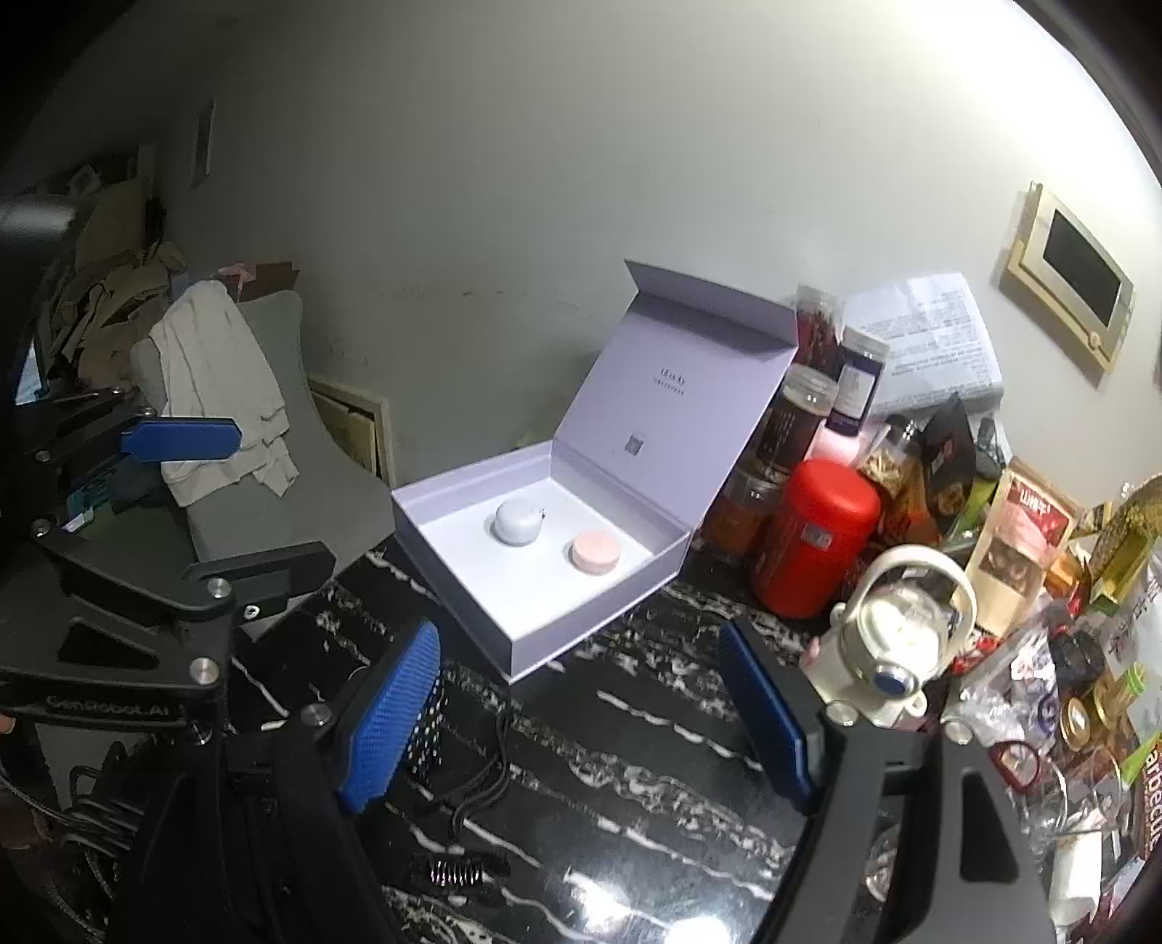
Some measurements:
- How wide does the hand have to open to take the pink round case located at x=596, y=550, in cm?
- 5.4cm
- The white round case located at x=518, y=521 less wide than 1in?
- No
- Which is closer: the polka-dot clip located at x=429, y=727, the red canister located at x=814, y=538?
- The polka-dot clip
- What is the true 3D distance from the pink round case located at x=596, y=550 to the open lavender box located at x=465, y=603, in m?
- 0.155m
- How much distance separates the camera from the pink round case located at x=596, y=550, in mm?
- 463mm
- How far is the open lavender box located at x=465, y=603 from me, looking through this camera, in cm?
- 36.5cm
